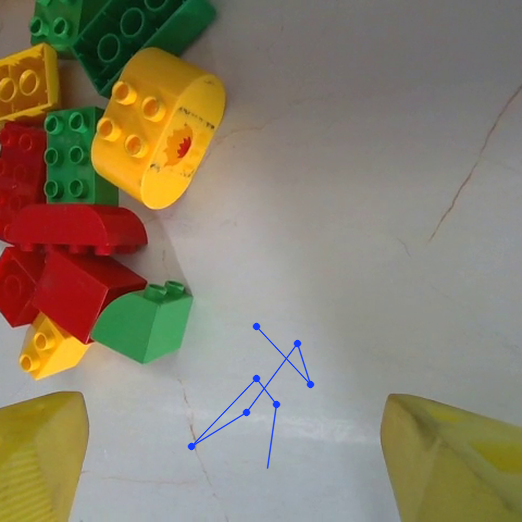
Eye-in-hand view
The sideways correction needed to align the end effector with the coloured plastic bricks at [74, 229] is 74 millimeters to the left.
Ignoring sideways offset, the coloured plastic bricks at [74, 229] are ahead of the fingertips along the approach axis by 114 millimeters.
